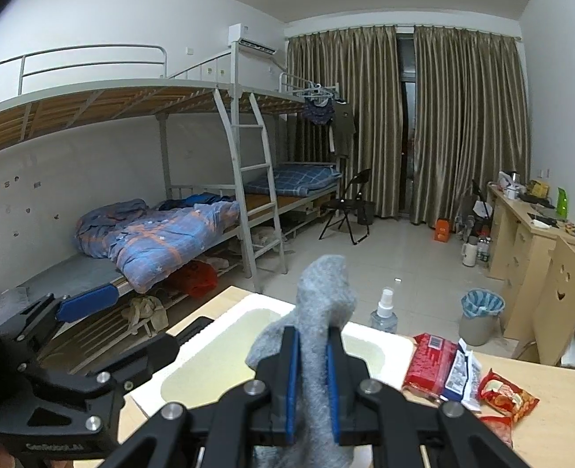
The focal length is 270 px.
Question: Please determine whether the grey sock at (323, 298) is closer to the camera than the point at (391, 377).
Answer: Yes

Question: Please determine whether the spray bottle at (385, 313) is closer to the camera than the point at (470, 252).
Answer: Yes

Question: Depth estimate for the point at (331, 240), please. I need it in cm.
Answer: Around 282.9 centimetres

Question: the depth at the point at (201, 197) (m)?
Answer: Around 1.937 metres

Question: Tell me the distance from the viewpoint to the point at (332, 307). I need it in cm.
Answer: Around 11.1 centimetres

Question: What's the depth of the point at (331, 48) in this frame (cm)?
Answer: Around 310.5 centimetres

